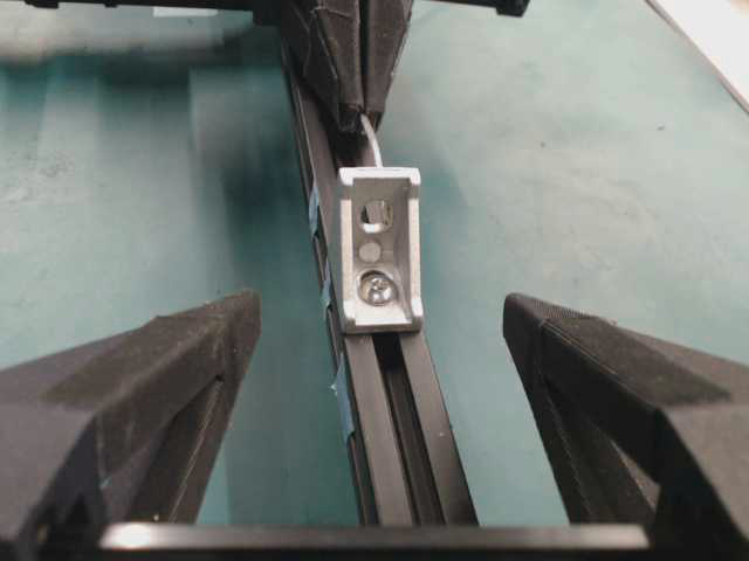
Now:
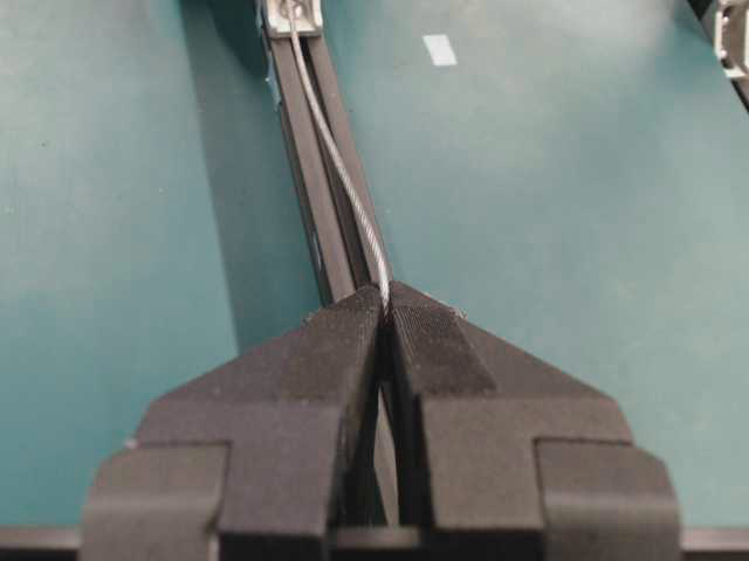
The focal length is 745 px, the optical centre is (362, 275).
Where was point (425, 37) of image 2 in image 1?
hidden
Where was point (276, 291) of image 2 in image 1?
out of view
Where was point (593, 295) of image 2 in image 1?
out of view
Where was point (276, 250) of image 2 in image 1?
out of view
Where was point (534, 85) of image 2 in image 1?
hidden
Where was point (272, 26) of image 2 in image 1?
[347, 316]
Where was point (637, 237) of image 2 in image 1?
out of view
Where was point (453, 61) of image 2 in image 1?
hidden
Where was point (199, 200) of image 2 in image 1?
out of view
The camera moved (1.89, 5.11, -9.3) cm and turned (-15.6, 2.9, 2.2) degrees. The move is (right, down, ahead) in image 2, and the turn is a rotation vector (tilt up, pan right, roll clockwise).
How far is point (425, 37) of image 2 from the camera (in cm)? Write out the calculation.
Match in image 1: hidden, so can't triangulate
Estimated depth ≈ 32.6 cm
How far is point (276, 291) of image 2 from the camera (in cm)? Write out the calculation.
Match in image 1: out of view, so can't triangulate
Estimated depth ≈ 25.5 cm
